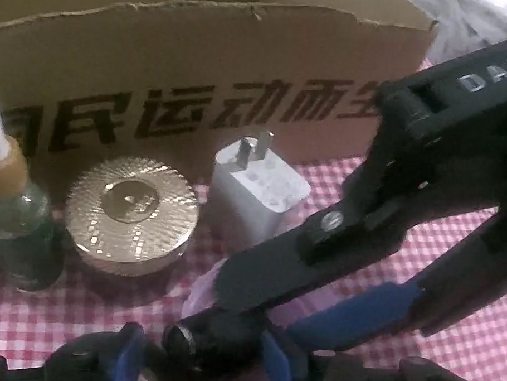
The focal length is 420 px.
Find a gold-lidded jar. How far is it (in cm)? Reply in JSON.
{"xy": [132, 212], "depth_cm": 16.8}
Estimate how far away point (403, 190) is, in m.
0.09
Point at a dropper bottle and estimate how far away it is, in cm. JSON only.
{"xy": [18, 227], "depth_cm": 15.1}
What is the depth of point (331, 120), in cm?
22.5
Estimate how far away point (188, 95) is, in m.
0.18
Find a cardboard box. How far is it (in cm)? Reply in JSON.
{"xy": [160, 33], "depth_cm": 14.8}
